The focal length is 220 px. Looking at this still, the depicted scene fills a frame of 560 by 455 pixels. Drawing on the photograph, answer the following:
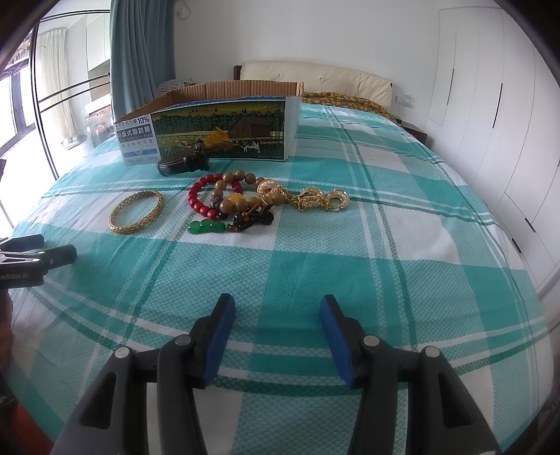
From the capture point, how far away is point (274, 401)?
86 mm

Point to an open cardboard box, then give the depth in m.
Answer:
(217, 129), 0.239 m

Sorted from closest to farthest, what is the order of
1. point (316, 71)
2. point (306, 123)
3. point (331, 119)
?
point (306, 123) < point (331, 119) < point (316, 71)

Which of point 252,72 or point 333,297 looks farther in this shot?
point 252,72

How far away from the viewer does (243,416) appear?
7.9 centimetres

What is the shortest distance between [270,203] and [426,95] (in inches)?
119.66

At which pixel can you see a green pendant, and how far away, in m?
(206, 227), 0.170 m

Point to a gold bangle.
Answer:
(136, 211)

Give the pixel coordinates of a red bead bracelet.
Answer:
(199, 205)

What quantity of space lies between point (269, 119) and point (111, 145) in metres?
0.463

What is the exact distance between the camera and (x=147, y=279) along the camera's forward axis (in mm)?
135

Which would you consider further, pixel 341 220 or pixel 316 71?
pixel 316 71

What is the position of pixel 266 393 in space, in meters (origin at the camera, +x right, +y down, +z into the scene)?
(-0.005, 0.076, 0.089)

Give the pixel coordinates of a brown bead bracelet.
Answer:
[238, 182]

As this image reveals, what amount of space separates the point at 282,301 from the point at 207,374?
0.235 feet

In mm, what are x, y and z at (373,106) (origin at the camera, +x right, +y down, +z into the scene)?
(1024, -1413, 1749)

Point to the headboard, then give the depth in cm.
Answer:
(315, 77), 172.1 cm

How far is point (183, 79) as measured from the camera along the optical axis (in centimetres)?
180.6

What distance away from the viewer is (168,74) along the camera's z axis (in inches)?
70.19

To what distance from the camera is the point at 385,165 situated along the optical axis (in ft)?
0.899

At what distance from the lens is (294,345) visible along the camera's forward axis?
10.8 centimetres

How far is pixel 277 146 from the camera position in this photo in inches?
9.87

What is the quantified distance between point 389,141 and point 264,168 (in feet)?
0.994
